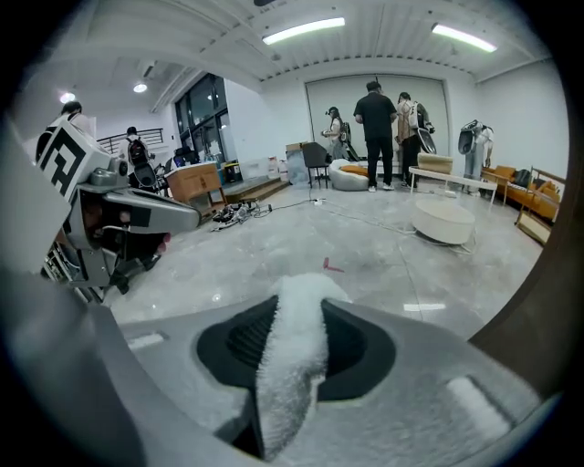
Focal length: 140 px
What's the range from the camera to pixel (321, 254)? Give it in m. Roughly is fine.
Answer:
~0.8 m
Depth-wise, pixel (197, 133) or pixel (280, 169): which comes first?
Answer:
pixel (280, 169)
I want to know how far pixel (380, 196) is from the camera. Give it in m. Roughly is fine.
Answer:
~1.6 m
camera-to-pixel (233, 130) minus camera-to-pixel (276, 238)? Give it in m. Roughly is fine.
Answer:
~2.5 m
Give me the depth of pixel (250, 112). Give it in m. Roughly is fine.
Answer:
~3.1 m
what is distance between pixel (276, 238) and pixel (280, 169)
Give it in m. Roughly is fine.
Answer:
~2.8 m
